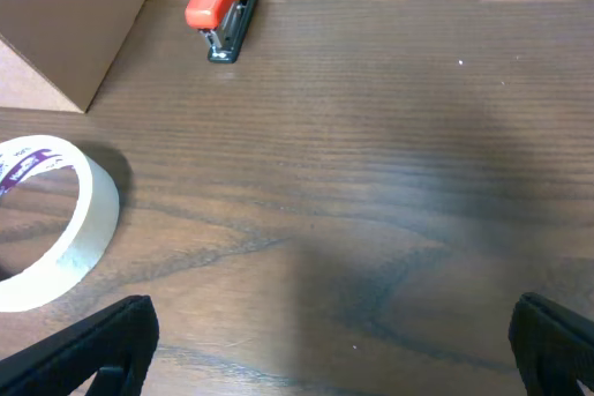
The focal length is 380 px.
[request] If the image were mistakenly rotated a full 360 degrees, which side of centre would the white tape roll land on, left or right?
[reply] Left.
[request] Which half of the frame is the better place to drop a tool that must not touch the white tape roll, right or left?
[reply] Right.
